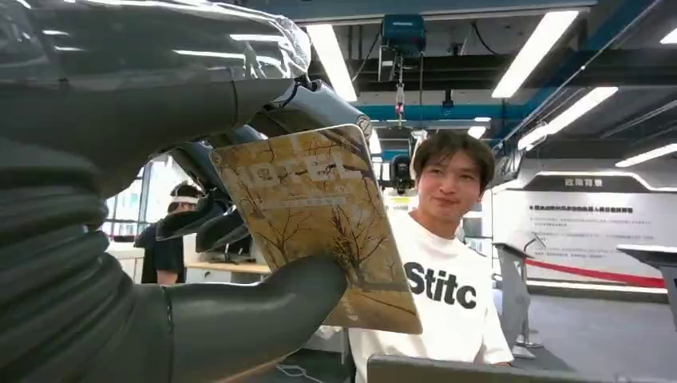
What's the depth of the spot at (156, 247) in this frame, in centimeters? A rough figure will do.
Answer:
about 166 centimeters
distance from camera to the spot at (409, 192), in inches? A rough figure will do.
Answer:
about 75 inches
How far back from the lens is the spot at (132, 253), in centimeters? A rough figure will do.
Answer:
about 58 centimeters
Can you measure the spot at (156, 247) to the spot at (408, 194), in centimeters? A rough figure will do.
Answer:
about 133 centimeters
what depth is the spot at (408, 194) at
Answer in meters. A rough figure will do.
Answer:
about 1.92 meters
